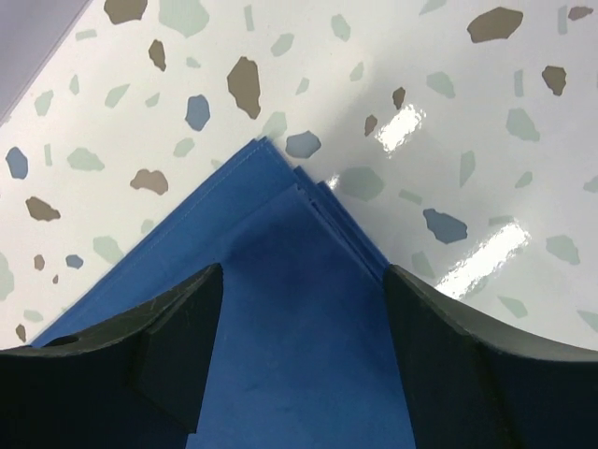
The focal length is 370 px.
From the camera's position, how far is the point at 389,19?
0.540 ft

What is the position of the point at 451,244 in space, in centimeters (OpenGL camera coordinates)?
(6.9, -0.7, -17.3)

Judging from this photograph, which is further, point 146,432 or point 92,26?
point 92,26

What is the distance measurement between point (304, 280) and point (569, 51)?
0.509 feet

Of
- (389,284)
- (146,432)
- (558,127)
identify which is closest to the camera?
(146,432)

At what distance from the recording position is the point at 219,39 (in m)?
0.175

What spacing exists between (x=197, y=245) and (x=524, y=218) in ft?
0.514

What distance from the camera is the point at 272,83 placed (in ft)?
0.572

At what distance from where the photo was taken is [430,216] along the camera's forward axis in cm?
17.3

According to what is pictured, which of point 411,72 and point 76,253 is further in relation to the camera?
point 76,253

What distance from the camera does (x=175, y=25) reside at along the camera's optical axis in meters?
0.176

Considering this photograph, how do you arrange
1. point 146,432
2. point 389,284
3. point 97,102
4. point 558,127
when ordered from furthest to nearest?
point 97,102
point 558,127
point 389,284
point 146,432

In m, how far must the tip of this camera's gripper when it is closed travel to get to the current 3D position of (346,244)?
0.035

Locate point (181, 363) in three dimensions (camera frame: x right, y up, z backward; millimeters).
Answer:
(-34, -36, -99)

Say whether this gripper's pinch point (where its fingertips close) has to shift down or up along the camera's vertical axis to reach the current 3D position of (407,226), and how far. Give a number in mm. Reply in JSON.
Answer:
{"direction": "up", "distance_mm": 20}

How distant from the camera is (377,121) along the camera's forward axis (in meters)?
0.171

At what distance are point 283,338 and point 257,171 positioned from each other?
0.084m

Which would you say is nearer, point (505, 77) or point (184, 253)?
point (505, 77)

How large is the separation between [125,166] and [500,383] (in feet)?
0.621

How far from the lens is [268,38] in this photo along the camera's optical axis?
17.2 cm

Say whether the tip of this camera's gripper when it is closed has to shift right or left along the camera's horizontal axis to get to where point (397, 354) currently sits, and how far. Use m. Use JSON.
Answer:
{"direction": "right", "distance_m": 0.033}

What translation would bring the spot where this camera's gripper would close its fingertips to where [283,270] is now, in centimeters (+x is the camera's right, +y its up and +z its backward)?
(-1.0, -0.2, -3.2)

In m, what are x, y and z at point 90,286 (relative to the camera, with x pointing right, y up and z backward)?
(-0.120, -0.031, -0.201)

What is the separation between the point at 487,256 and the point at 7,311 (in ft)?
0.863

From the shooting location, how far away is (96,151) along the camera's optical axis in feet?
0.623

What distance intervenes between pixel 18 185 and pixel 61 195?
0.086 feet

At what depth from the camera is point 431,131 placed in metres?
0.169
